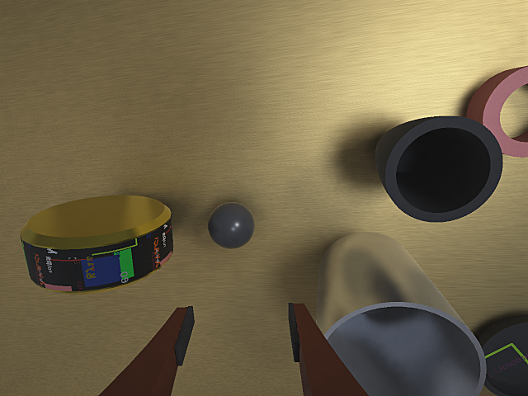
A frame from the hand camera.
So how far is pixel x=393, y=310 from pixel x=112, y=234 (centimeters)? 19.9
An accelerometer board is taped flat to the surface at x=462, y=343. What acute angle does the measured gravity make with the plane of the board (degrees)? 2
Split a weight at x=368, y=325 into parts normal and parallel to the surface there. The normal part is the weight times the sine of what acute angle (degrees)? 3
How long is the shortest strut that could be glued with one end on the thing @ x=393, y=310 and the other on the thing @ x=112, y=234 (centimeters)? 10.0
